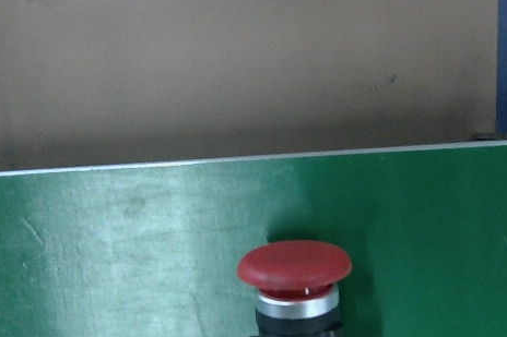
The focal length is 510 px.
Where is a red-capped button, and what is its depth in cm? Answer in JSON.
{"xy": [292, 269], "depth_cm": 17.4}
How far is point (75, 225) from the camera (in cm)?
19.9
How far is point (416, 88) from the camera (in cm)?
24.8
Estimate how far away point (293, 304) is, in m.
0.175
